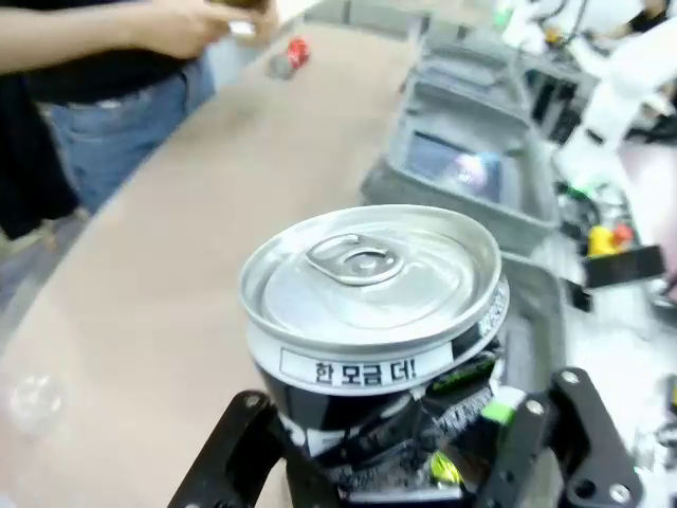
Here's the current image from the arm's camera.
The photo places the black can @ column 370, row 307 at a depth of 3.3 inches.
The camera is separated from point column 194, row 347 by 14.4 inches.
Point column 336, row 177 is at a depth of 21.3 inches.
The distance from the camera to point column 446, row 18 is 58.3 inches.
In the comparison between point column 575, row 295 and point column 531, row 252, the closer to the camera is point column 531, row 252.
